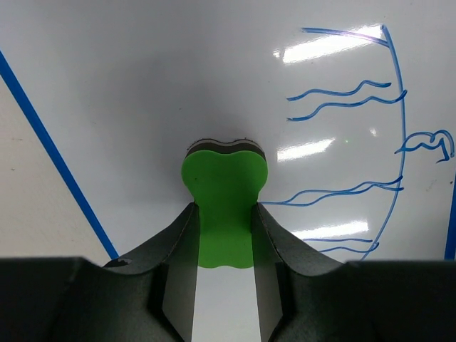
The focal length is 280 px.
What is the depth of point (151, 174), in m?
0.157
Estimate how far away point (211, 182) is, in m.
0.133
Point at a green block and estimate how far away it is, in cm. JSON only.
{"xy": [224, 185], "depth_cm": 13.4}
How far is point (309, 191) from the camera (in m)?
0.156
